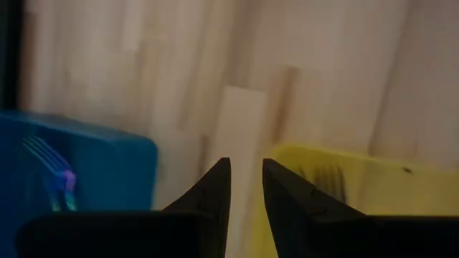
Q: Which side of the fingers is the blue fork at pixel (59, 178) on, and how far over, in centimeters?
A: 20.9 left
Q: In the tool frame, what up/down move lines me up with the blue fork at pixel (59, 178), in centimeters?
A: 8.7 down
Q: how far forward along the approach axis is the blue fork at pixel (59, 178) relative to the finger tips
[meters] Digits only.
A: 0.134
